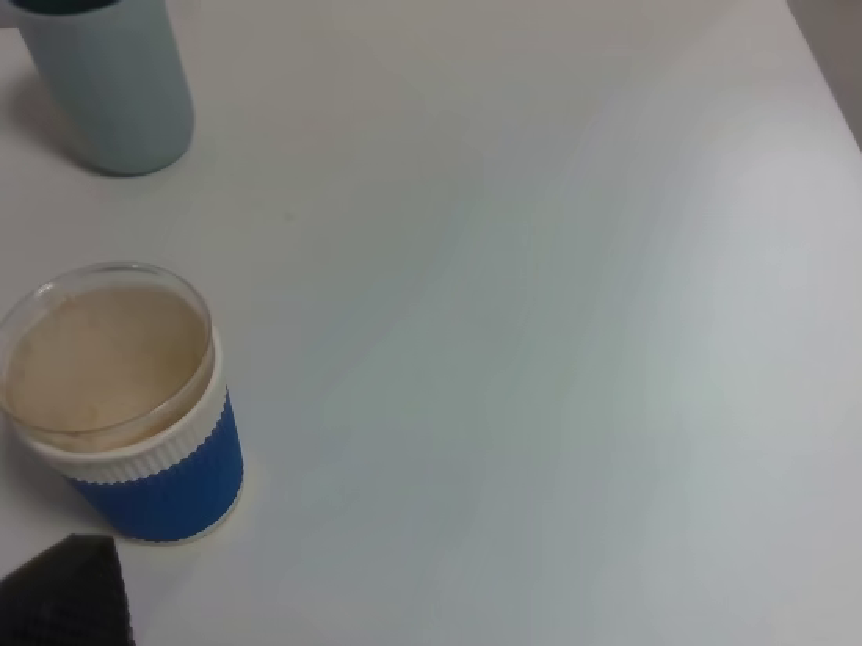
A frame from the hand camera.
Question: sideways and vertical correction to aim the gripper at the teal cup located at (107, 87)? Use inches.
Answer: 7.0 inches left, then 1.0 inches up

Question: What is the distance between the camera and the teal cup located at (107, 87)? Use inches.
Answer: approx. 17.9 inches

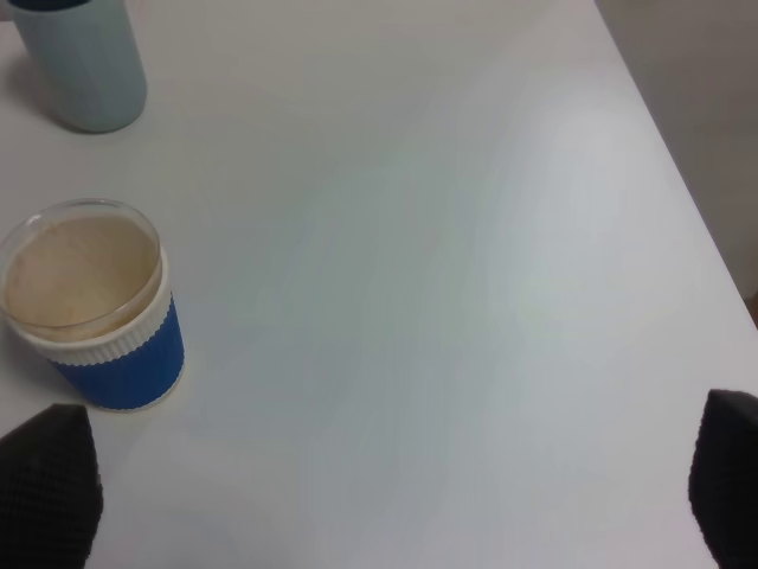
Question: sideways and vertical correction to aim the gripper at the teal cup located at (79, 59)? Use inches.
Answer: 7.0 inches left, then 1.1 inches up

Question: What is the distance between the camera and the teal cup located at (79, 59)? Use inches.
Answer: approx. 17.8 inches

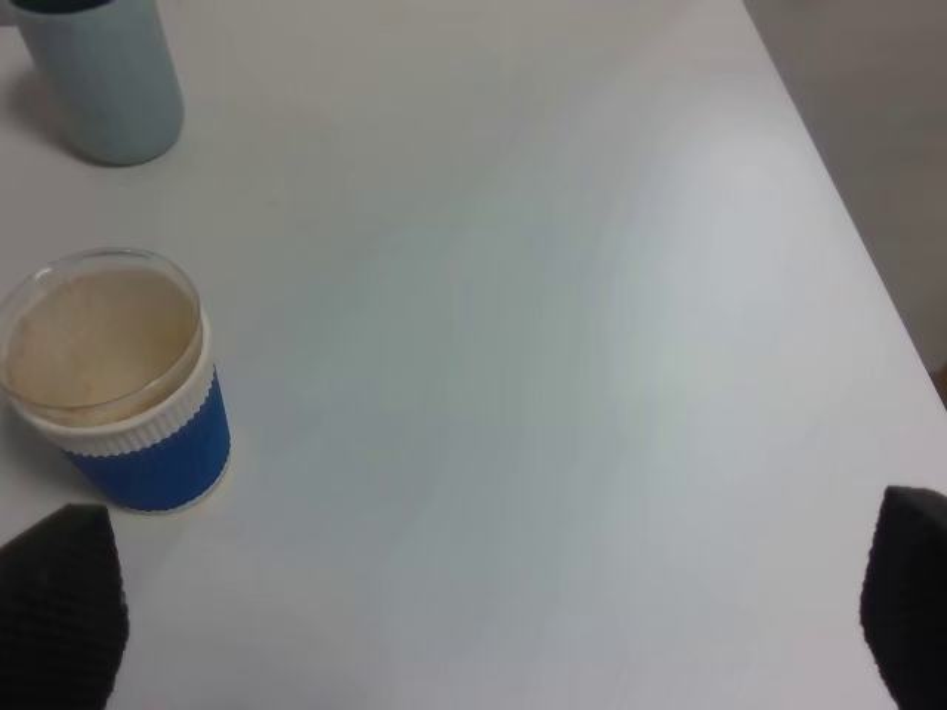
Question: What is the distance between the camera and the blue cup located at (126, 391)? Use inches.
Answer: approx. 12.4 inches

